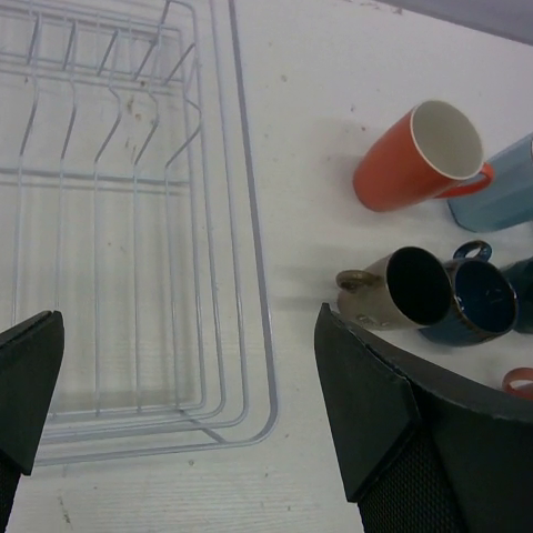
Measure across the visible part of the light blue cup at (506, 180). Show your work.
Real size ≈ 7.5 cm
Edges: (498, 153), (519, 222)
Size in pixels = √((519 - 498)² + (222 - 153)²) = 72 px
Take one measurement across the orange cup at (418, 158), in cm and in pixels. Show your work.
Real size ≈ 8.1 cm
Edges: (409, 112), (427, 198)
Size in pixels = √((427 - 409)² + (198 - 112)²) = 88 px
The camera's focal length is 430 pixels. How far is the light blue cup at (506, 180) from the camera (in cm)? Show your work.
Distance from the camera = focal length × real size / size in pixels = 430 × 7.5 / 72 = 44.8 cm
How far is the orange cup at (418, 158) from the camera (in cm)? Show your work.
Distance from the camera = focal length × real size / size in pixels = 430 × 8.1 / 88 = 39.6 cm
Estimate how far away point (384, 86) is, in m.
0.528
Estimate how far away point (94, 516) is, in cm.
30.9
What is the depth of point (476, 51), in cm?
60.5
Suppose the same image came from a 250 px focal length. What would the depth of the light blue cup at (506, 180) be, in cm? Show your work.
Distance from the camera = focal length × real size / size in pixels = 250 × 7.5 / 72 = 26.0 cm
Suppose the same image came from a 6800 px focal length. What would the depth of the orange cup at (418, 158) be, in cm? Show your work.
Distance from the camera = focal length × real size / size in pixels = 6800 × 8.1 / 88 = 625.9 cm
